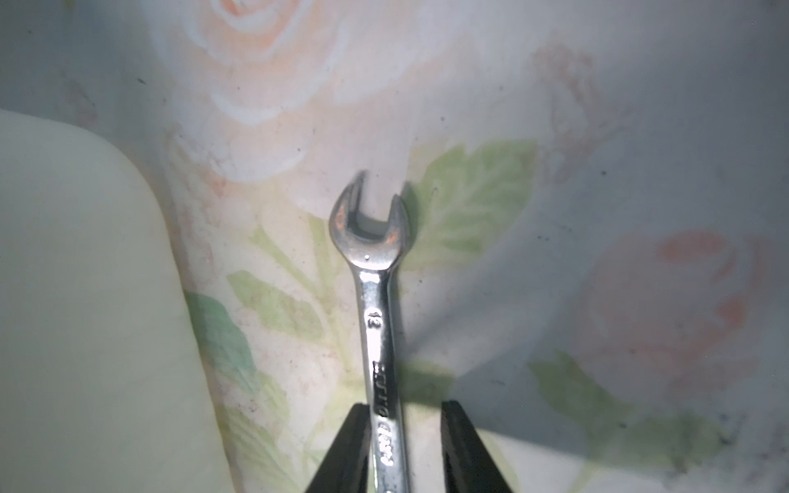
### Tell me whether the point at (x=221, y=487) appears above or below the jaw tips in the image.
below

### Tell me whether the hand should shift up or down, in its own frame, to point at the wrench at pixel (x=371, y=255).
up

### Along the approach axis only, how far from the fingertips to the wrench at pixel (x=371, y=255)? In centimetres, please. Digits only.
1.8

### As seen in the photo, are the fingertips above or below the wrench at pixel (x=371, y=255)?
below

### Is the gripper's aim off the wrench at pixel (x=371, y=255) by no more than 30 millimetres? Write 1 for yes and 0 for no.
0

